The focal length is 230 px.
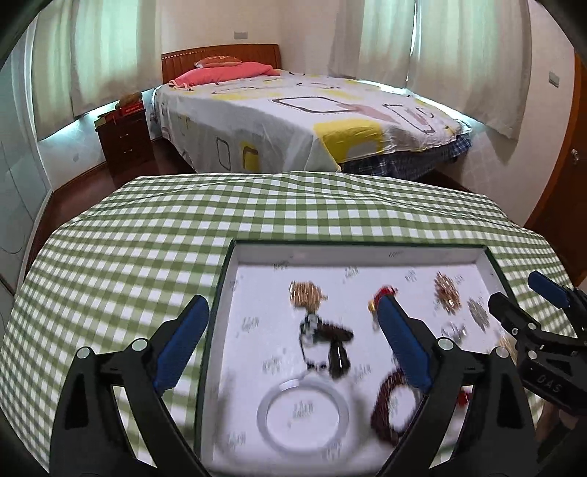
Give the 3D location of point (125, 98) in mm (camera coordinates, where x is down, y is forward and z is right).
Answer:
(-1164, 1225, -1416)

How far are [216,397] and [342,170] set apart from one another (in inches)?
18.31

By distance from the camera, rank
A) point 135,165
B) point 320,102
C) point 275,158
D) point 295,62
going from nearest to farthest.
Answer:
point 275,158
point 320,102
point 135,165
point 295,62

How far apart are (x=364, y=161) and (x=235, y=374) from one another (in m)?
0.51

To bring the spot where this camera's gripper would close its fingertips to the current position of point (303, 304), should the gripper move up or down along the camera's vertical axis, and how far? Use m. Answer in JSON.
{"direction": "down", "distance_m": 0.030}

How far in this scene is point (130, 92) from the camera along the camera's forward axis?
4.284 ft

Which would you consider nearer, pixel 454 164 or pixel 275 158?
pixel 275 158

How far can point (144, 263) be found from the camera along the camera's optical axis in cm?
23.7

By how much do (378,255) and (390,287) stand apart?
0.04 m

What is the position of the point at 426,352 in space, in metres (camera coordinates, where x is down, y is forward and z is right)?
(0.042, 0.065, 0.049)

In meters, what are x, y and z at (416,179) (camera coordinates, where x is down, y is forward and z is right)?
(-0.247, 0.861, 0.535)

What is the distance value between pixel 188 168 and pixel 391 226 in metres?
1.50

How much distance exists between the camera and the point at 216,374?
0.489ft

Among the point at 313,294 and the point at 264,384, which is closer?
the point at 264,384

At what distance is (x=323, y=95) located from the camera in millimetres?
739

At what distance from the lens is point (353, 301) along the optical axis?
214 millimetres

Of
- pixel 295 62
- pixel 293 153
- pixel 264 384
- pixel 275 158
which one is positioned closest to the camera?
pixel 264 384

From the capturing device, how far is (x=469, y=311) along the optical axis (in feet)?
0.64

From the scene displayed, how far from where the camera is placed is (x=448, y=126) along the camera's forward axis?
3.009ft

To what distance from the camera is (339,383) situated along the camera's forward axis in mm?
155

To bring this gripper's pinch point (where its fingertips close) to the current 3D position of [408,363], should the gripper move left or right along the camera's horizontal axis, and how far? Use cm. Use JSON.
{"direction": "right", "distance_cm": 4.6}

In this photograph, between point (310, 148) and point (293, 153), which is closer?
point (310, 148)

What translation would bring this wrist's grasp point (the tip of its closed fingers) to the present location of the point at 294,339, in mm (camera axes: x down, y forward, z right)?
(56, 55, 1)

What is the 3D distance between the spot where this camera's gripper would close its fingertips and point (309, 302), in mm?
86

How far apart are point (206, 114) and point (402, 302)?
2.797ft

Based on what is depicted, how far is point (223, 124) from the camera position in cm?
63.2

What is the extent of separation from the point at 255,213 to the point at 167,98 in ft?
4.93
